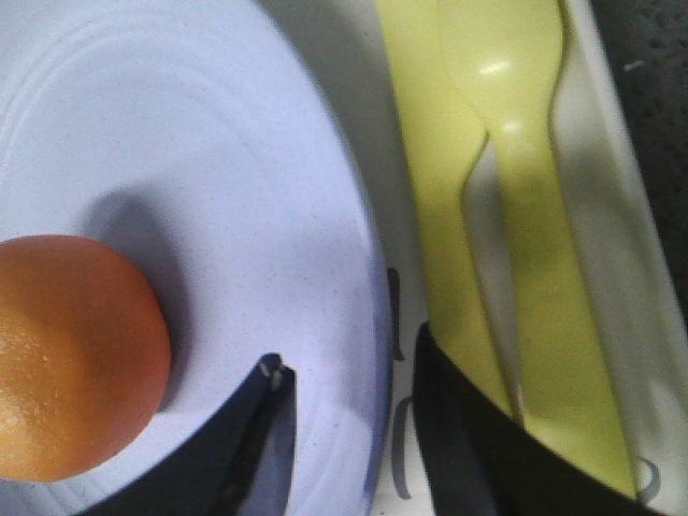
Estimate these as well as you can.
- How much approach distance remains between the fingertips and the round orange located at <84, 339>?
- 2.4 centimetres
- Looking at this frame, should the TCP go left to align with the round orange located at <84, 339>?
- yep
